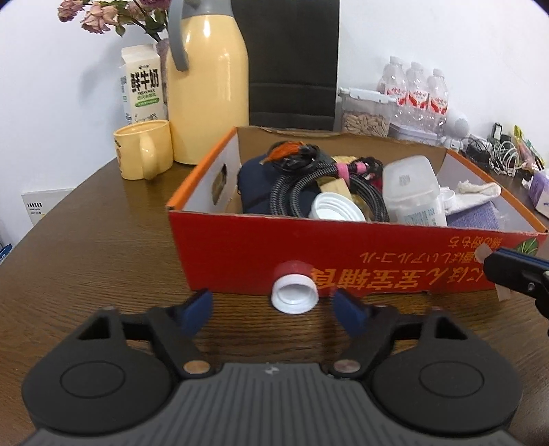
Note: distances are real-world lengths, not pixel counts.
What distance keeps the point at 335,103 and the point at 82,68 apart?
72.3cm

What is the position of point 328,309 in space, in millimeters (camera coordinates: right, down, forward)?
(39, 56, 172)

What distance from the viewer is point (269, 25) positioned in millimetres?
383

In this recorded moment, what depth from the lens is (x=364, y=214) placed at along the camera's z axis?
0.191 meters

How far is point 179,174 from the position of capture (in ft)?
1.207

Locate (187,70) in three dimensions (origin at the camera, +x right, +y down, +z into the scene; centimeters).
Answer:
(-12.4, -23.2, 30.6)

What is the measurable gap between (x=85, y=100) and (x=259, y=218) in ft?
2.572

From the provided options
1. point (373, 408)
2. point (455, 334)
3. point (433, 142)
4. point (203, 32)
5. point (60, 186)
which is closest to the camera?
point (373, 408)

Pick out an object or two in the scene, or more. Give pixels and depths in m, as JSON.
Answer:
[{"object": "yellow thermos", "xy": [209, 82], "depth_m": 0.325}, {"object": "red cardboard box", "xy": [377, 260], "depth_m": 0.152}, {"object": "milk carton", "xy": [142, 89], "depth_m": 0.390}, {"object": "yellow mug", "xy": [144, 154], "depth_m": 0.303}]

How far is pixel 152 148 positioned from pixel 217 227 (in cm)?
23.9

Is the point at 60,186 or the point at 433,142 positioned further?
the point at 60,186

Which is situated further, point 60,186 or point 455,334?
point 60,186

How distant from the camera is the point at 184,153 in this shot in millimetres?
386

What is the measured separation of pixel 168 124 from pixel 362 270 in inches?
14.20

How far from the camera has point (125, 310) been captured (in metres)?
0.163

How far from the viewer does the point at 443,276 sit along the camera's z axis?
0.162 meters

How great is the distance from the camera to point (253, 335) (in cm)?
15.6

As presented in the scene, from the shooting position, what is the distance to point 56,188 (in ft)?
2.314
